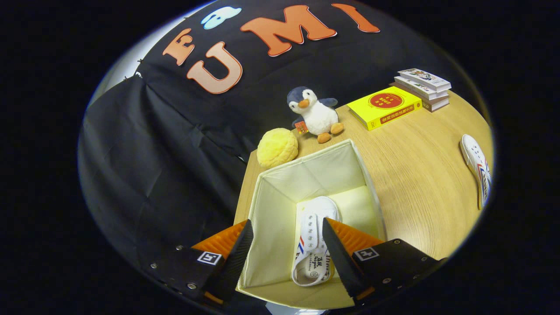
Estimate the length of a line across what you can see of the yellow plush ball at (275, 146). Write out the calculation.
Physical size ≈ 15.7 cm
Endpoints: (256, 154), (297, 139)
Size in the image = √((297 - 256)² + (154 - 139)²) = 44 px
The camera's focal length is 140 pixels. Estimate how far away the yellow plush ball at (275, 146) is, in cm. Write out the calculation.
Depth = focal length · physical size / size in the image = 140 · 15.7 / 44 = 50.0 cm
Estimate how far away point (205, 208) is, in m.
0.755
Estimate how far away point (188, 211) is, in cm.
63.9
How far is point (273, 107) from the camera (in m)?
0.712
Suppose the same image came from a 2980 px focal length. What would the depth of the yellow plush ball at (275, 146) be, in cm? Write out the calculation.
Depth = focal length · physical size / size in the image = 2980 · 15.7 / 44 = 1063.3 cm
